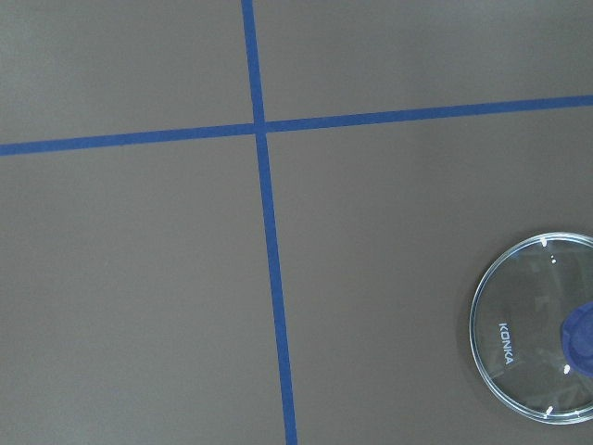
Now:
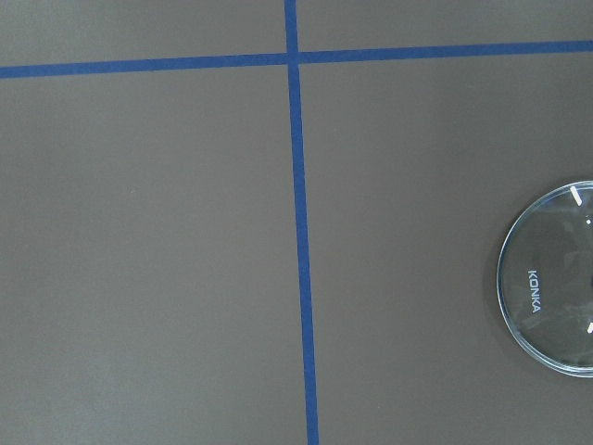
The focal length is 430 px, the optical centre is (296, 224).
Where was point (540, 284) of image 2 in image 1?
[511, 335]
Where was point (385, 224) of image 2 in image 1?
[358, 284]
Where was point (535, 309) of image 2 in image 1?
[507, 361]
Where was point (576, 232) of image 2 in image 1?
[542, 282]
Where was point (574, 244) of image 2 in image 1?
[541, 293]
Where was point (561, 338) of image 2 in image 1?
[535, 387]
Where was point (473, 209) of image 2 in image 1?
[442, 265]
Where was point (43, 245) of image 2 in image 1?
[16, 323]
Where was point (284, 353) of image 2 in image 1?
[265, 419]
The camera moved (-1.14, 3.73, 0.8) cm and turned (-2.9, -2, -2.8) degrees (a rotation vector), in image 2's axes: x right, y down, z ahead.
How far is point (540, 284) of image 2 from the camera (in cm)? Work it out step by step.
Match in image 1: (511, 335)
Lens distortion: small
Corrected for the turn = (511, 335) rotated by (2.9, 2, 2.8) degrees = (522, 325)
Shift in y = 325 - 284 = 41 px
Pixels from centre = 325 - 224 = 101 px
Depth = (focal length * move down - pixels from centre * move ahead) / shift = (430 * 3.73 - 101 * 0.8) / 41 = (1603.9 - 80.8) / 41 = 1523.1 / 41 = 37.1 cm
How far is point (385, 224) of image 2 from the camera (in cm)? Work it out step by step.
Match in image 1: (358, 284)
Lens distortion: small
Corrected for the turn = (358, 284) rotated by (2.9, 2, 2.8) degrees = (371, 266)
Shift in y = 266 - 224 = 42 px
Pixels from centre = 266 - 224 = 42 px
Depth = (focal length * move down - pixels from centre * move ahead) / shift = (430 * 3.73 - 42 * 0.8) / 42 = (1603.9 - 33.6) / 42 = 1570.3 / 42 = 37.4 cm
